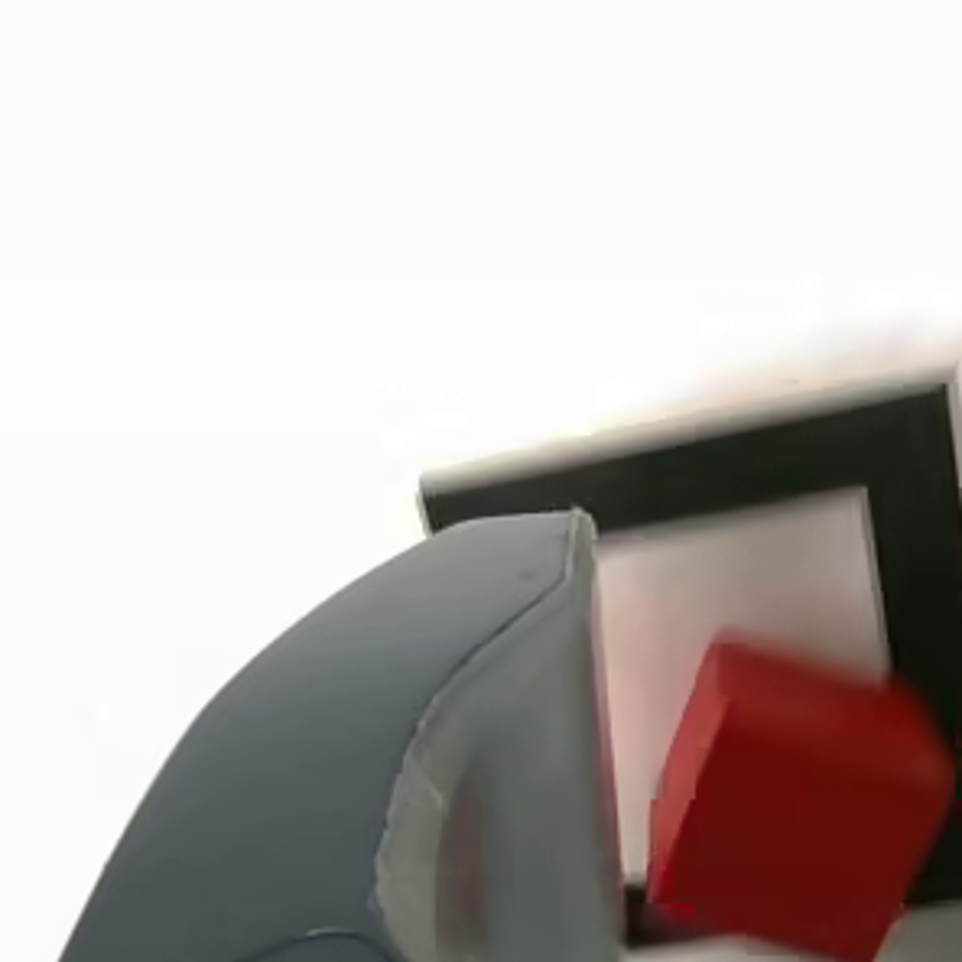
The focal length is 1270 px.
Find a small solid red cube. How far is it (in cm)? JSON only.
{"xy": [804, 797], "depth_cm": 21.1}
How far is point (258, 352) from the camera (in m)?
0.226
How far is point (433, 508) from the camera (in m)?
0.234
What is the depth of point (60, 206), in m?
0.219
